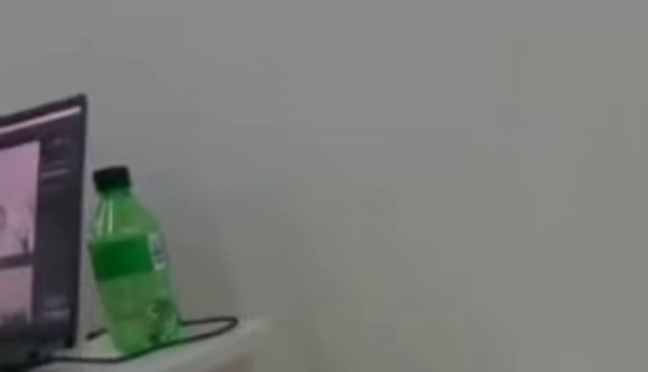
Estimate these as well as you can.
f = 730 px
Can you tell if the point at (470, 91) is more than 100 cm away from the camera? Format: JSON
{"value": false}
Please give distance of the point at (219, 80) from the point at (366, 172). Use centimeters. Format: JSON
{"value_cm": 21.4}
Which lies at the greater depth: the point at (219, 80) or the point at (146, 322)? Format: JSON
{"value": "point at (219, 80)"}
Verify: the point at (558, 355) has smaller depth from the camera than the point at (23, 234). Format: JSON
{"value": true}
The point at (558, 355) to the point at (283, 130), how far? Use centimeters. Format: JSON
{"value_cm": 38.6}
the camera and the point at (366, 172) less than 50 cm apart? Format: JSON
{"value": false}
